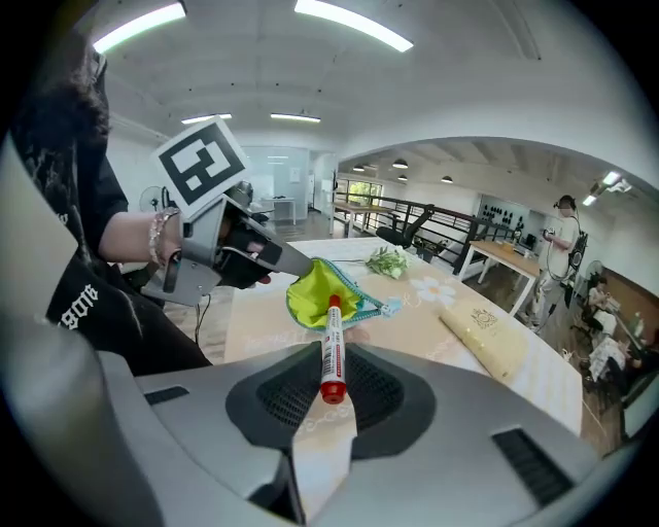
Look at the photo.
Compute the depth of the red-capped marker pen located at (332, 346) in camera coordinates. In mm, please. A rough figure will do. Answer in a sentence.
From where the picture was taken, the red-capped marker pen located at (332, 346) is about 112 mm away.
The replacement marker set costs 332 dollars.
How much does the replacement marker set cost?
332 dollars
Distance of the spot at (333, 143) from the lens? In mm, please. A rough figure will do. Answer in a sentence.
The range from the camera to the spot at (333, 143) is 4509 mm.
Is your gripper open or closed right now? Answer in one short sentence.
Your gripper looks closed on the marker.
Are the camera and the spot at (305, 196) less than 8000 mm apart?
Yes
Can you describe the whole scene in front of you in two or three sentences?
A table with a light patterned cover holds an open pouch with a yellow-green lining, some green leaves and a yellowish item, with a red and white marker just in front of the pouch. On the left, a person in dark clothes is using a grey hand-held device with a black-and-white tag on it. Behind is a bright, white-walled room with ceiling lights, a dark railing and other people on the right.
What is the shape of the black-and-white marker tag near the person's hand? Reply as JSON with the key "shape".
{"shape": "square"}
